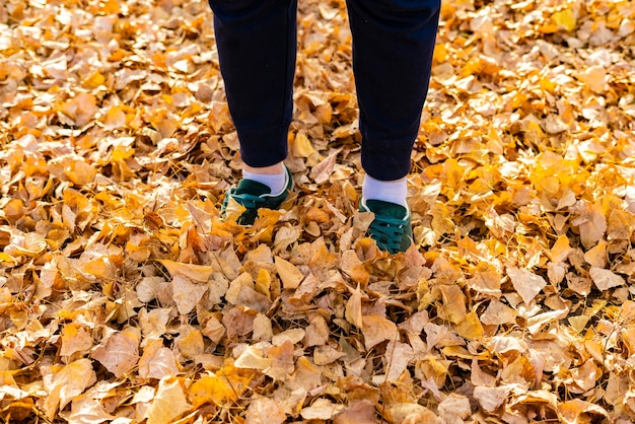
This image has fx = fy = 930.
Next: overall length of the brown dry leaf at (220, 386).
That's around 0.10 m.
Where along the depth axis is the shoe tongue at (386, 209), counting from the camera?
About 1.59 m.
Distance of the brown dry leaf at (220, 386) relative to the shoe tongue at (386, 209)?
They're about 0.43 m apart.
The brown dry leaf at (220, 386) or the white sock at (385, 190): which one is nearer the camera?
Should be the brown dry leaf.
